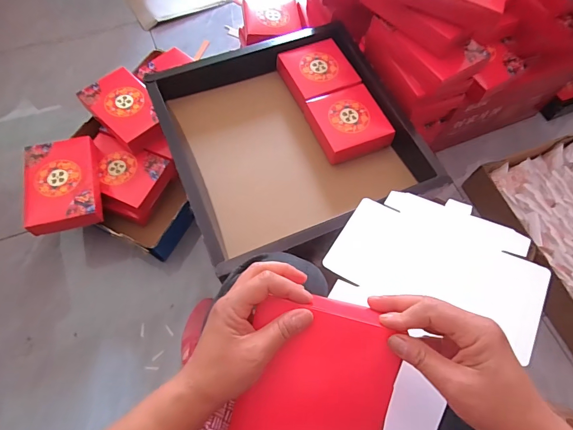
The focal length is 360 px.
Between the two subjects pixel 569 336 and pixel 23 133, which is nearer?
pixel 569 336

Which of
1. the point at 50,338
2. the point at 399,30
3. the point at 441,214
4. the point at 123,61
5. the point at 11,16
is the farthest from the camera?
the point at 11,16

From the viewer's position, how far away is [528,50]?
0.81 metres

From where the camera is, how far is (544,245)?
0.79 metres

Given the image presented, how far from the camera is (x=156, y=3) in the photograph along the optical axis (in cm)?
117.1

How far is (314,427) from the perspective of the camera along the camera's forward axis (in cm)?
31.0

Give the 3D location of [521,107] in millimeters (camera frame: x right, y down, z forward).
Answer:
(636, -291, 961)

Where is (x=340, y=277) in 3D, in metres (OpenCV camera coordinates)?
(0.067, 0.076, 0.437)

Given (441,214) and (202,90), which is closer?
(441,214)

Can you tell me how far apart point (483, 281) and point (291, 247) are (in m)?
0.26

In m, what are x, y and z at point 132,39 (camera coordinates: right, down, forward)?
(-0.478, -0.545, 1.109)

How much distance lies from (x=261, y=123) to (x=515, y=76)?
0.55m

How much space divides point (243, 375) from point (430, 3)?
2.106ft

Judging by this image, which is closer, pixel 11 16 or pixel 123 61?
pixel 123 61

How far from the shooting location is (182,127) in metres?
0.71

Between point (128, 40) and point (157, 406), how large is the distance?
1153mm

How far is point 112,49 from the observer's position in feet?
3.57

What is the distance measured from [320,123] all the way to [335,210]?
0.17 metres

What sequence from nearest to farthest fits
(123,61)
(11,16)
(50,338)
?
(50,338)
(123,61)
(11,16)

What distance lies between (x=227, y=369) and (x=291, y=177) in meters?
0.46

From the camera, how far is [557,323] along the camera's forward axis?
0.81 m

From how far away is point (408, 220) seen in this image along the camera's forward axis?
48.7 cm

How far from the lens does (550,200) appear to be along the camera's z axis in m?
0.84
